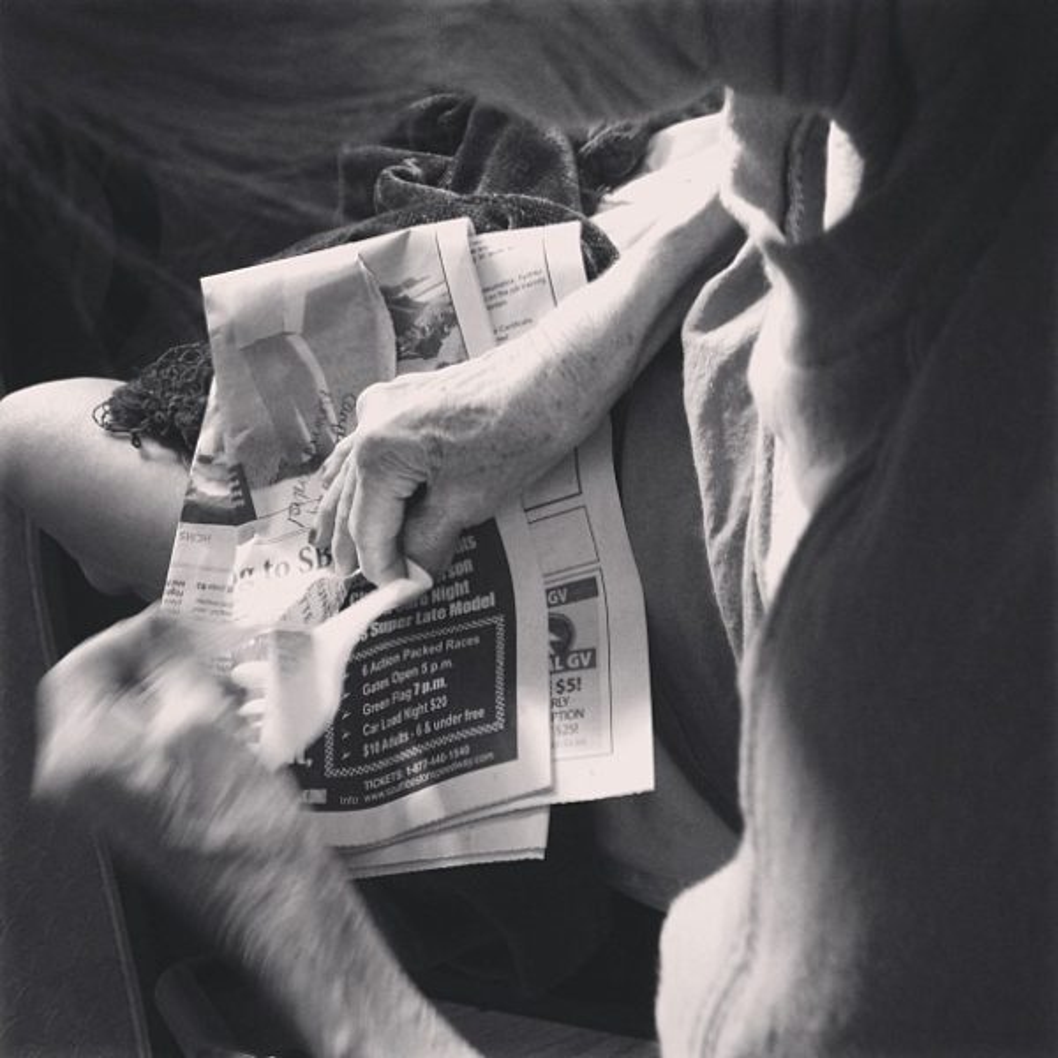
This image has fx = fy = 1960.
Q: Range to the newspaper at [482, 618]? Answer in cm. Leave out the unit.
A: 104.1
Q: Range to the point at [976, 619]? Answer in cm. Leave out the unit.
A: 76.2
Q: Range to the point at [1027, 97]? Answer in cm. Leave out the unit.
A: 73.6
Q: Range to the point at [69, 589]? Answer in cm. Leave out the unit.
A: 131.6
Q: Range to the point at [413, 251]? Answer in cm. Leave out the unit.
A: 113.8
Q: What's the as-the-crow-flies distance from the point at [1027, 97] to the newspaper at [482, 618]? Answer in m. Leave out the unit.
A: 0.427
